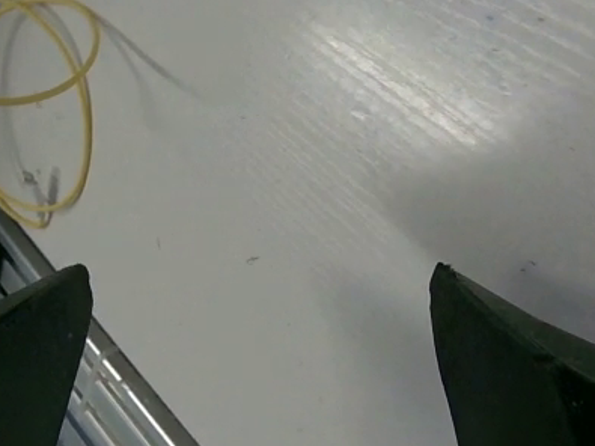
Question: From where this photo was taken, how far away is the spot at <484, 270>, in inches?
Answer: 7.1 in or so.

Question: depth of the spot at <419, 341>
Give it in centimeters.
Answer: The spot at <419, 341> sits about 20.0 cm away.

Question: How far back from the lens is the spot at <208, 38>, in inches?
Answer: About 9.0 in.

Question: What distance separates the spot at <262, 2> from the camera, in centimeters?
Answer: Around 21.0 cm.

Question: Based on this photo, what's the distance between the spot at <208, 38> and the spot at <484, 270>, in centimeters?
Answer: That's roughly 13.5 cm.

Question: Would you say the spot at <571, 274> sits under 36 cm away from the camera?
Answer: Yes.

